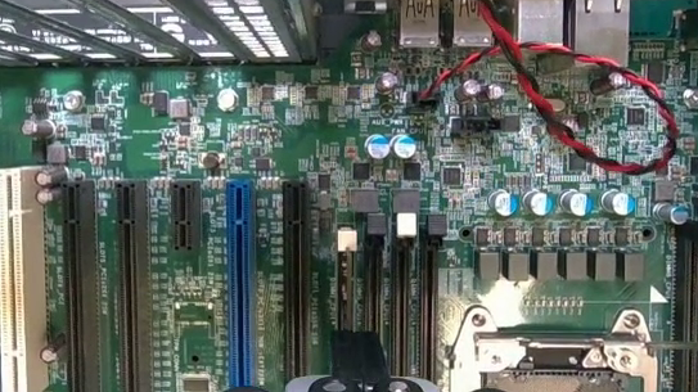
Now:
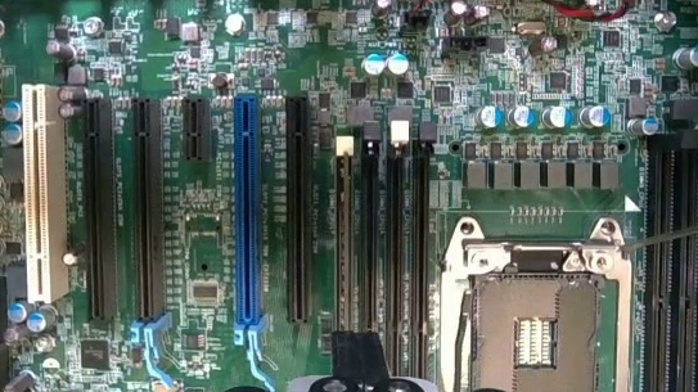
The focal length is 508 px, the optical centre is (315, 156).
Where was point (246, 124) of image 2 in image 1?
[239, 211]
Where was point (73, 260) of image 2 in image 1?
[52, 356]
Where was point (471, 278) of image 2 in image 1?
[482, 375]
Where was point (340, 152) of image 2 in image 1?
[341, 246]
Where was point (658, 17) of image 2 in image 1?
[687, 93]
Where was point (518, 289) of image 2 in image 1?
[534, 387]
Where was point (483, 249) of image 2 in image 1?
[496, 345]
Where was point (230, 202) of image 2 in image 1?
[223, 290]
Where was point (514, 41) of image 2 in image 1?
[531, 119]
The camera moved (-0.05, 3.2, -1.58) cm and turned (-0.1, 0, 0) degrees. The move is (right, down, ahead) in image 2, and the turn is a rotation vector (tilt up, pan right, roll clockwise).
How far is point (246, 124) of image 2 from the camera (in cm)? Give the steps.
In image 1: (239, 211)
Lens distortion: small
Corrected for the turn = (239, 211) rotated by (0.1, 0, 0) degrees = (239, 210)
Shift in y = 210 - 124 = 86 px
Pixels from centre = 210 - 156 = 54 px
Depth = (focal length * move down - pixels from centre * move ahead) / shift = (508 * 3.2 - 54 * (-1.58)) / 86 = (1625.6 - (-85.32)) / 86 = 1710.92 / 86 = 19.9 cm
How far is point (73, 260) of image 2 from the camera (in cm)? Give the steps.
In image 1: (52, 356)
Lens distortion: small
Corrected for the turn = (52, 356) rotated by (0.1, 0, 0) degrees = (52, 355)
Shift in y = 355 - 260 = 95 px
Pixels from centre = 355 - 156 = 199 px
Depth = (focal length * move down - pixels from centre * move ahead) / shift = (508 * 3.2 - 199 * (-1.58)) / 95 = (1625.6 - (-314.42)) / 95 = 1940.02 / 95 = 20.4 cm
